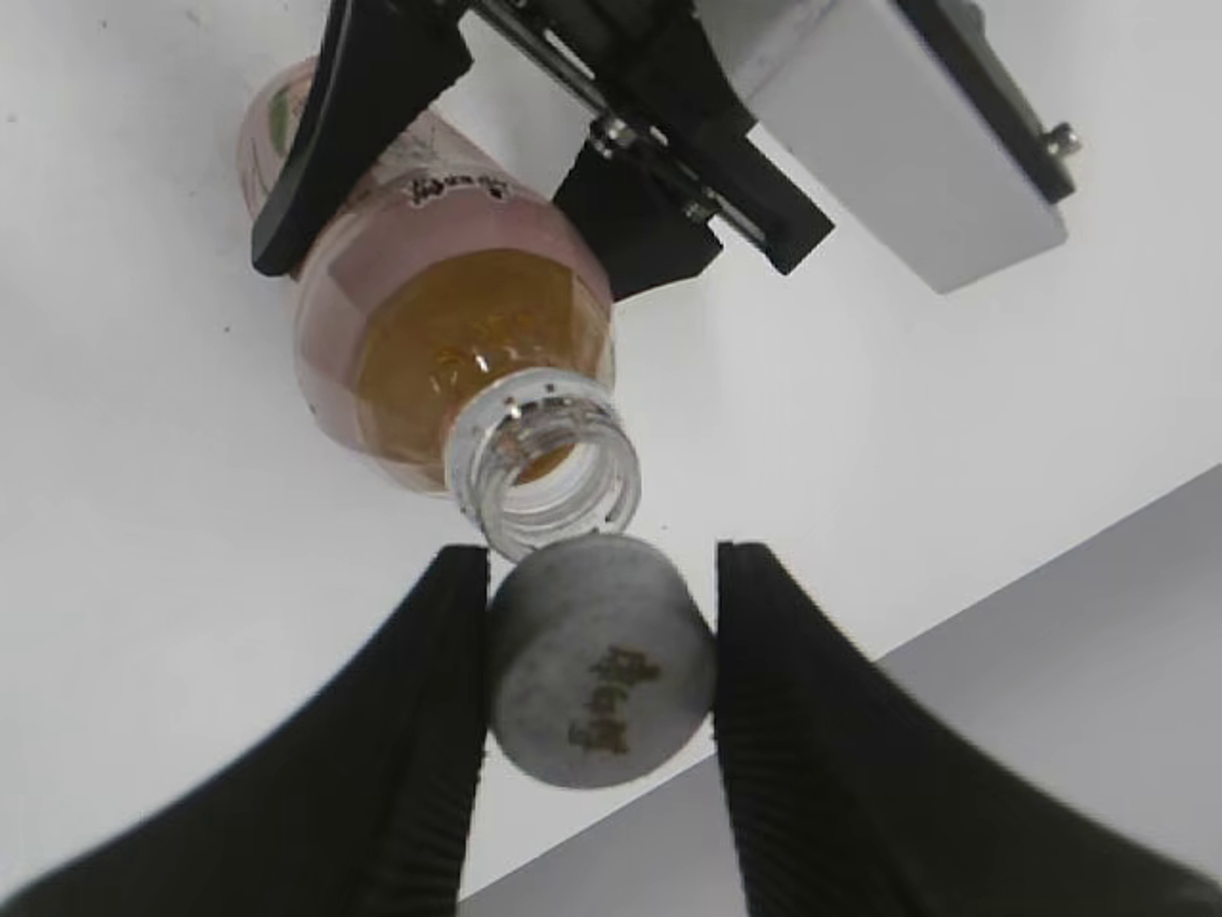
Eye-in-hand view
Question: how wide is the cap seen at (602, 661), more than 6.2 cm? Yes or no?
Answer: No.

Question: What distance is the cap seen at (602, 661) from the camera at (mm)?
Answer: 109 mm.

